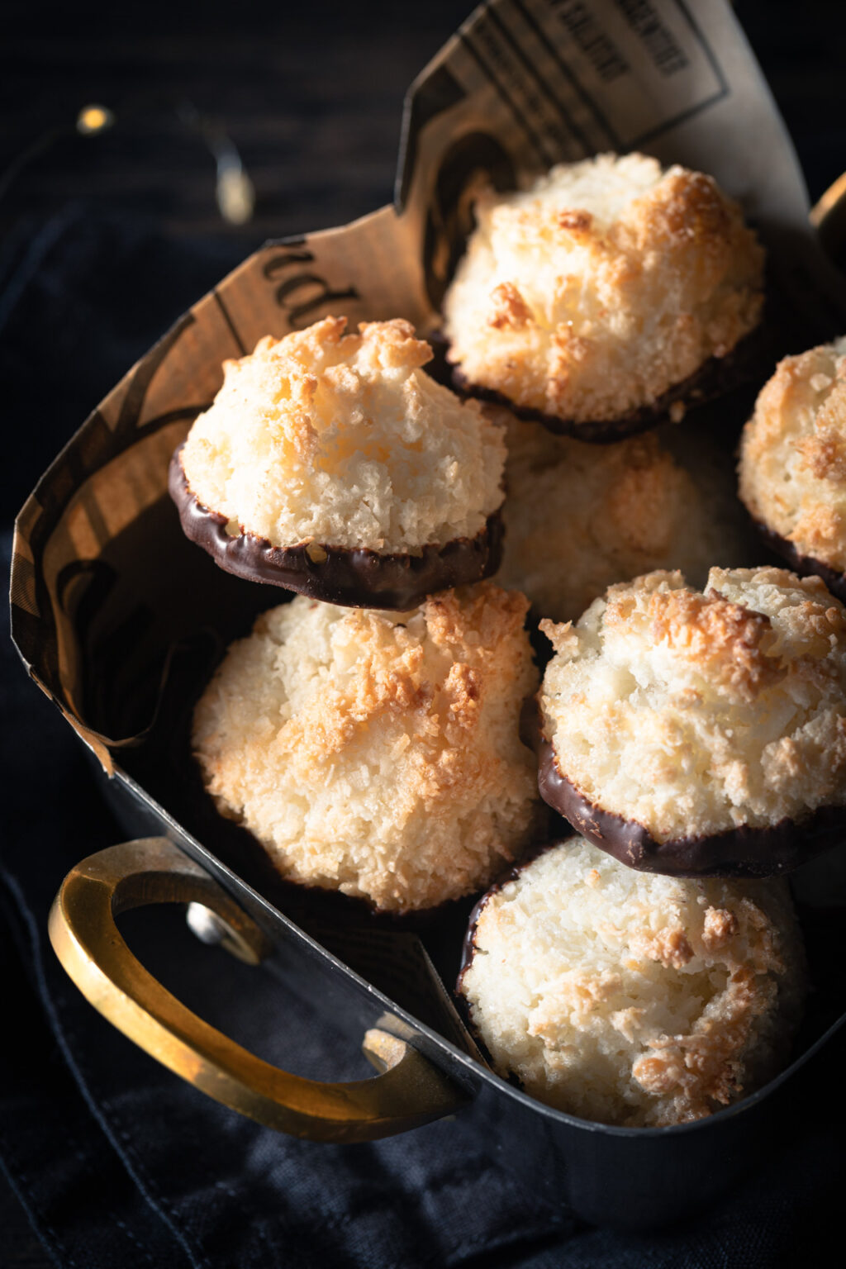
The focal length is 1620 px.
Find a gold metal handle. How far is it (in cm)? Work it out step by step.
Location: (206, 1043)
Edges: (61, 887), (403, 1131)
Size in the image = √((403 - 61)² + (1131 - 887)²) = 420 px
True size ≈ 5.7 cm
Depth = focal length · true size / size in the image = 1620 · 5.7 / 420 = 22.0 cm
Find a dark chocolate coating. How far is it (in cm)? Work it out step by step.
Location: (338, 563)
Edges: (185, 534), (490, 575)
Size in the image = √((490 - 185)² + (575 - 534)²) = 308 px
True size ≈ 4.3 cm
Depth = focal length · true size / size in the image = 1620 · 4.3 / 308 = 22.6 cm
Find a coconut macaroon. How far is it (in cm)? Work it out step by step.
Location: (378, 743)
Edges: (193, 734), (533, 757)
Size in the image = √((533 - 193)² + (757 - 734)²) = 341 px
True size ≈ 5.1 cm
Depth = focal length · true size / size in the image = 1620 · 5.1 / 341 = 24.2 cm
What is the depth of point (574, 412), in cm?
25.3
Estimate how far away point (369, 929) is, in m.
0.249
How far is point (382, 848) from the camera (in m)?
0.238
